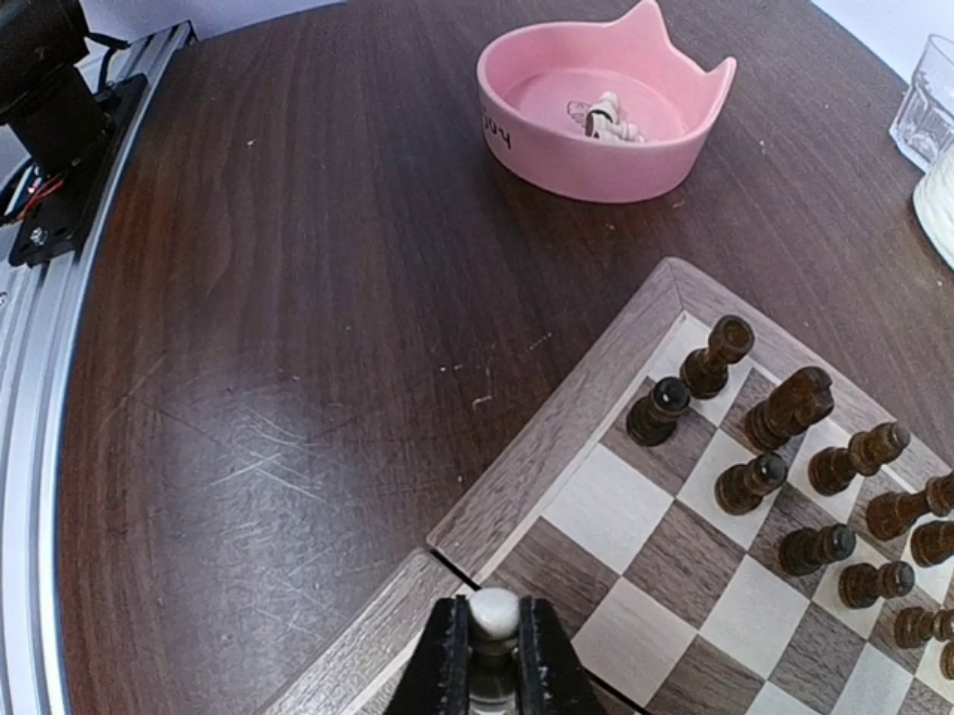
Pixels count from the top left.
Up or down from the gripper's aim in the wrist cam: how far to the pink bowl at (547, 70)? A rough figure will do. Looks like 5 inches up.
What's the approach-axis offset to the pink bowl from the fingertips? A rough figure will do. 10 inches more.
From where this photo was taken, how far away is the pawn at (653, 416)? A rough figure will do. It's 6 inches away.
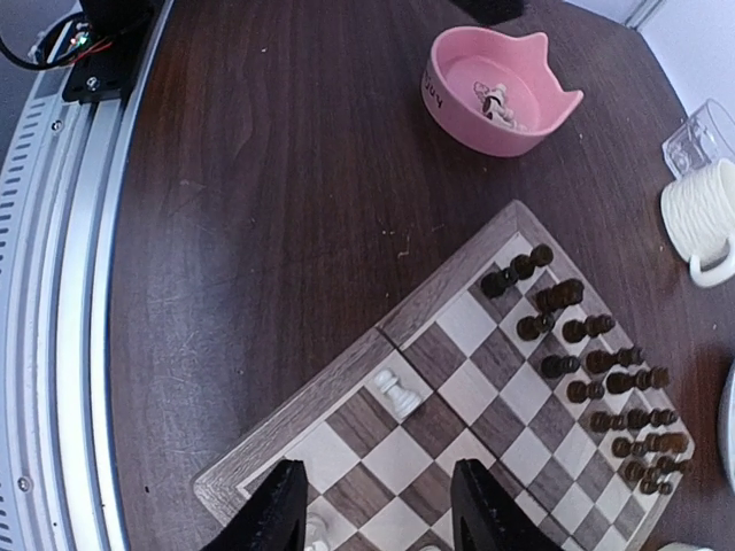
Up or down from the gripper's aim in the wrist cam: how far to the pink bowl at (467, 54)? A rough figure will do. Looks like 6 inches up.
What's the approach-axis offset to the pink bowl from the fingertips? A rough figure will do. 13 inches more.
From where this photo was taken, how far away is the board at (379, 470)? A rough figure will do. It's 8 inches away.
